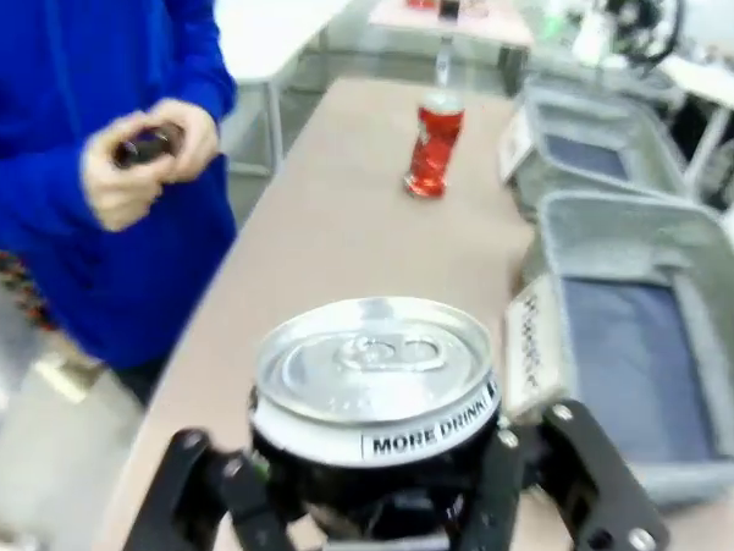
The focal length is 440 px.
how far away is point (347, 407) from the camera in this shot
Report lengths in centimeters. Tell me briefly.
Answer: Somewhere near 9.6 centimeters.
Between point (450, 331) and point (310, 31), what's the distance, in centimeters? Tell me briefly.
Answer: That's roughly 112.8 centimeters.
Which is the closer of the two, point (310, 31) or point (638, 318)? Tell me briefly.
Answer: Should be point (638, 318).
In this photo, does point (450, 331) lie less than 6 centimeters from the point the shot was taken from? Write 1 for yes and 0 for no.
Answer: 0
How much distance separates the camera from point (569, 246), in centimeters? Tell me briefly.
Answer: It's 44.0 centimeters away.
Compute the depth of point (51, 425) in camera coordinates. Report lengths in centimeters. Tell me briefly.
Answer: Roughly 111.3 centimeters.
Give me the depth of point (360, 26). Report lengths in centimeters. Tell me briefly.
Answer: 281.7 centimeters, roughly.
